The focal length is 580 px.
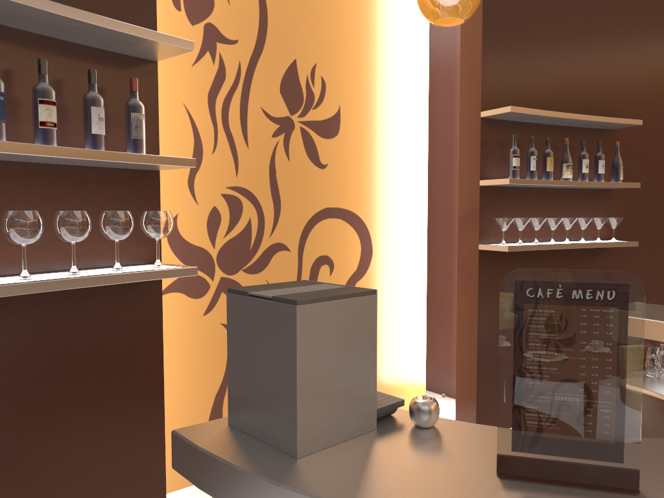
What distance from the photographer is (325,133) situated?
392cm

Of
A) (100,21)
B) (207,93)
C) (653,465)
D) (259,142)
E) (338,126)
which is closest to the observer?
(653,465)

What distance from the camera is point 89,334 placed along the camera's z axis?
2.19 meters

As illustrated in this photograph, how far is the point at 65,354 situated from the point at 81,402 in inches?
8.0

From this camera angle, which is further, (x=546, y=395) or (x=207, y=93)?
(x=207, y=93)

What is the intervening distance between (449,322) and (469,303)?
1149mm

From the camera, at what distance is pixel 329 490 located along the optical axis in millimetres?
1083

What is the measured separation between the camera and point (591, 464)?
3.62 ft

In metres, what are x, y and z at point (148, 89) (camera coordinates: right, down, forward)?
(-0.75, -0.65, 2.34)

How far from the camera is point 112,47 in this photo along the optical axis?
2155mm

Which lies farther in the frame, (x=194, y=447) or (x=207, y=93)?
(x=207, y=93)

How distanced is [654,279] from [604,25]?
199 centimetres

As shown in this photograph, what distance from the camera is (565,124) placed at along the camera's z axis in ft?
13.3

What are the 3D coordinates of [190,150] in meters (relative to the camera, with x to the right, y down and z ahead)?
(-0.82, -0.57, 3.31)

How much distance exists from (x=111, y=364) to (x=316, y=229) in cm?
191

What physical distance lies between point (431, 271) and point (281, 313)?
4029 mm

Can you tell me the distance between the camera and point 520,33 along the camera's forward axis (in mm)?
3899

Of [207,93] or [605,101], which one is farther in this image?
[605,101]

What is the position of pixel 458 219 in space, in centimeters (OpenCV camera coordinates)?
(87, -20, 397)

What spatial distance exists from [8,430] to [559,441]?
178cm

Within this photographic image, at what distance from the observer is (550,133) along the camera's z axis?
4081 mm

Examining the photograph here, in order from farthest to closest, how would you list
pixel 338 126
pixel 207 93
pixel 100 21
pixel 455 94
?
pixel 455 94 > pixel 338 126 > pixel 207 93 > pixel 100 21

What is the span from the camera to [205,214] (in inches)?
133
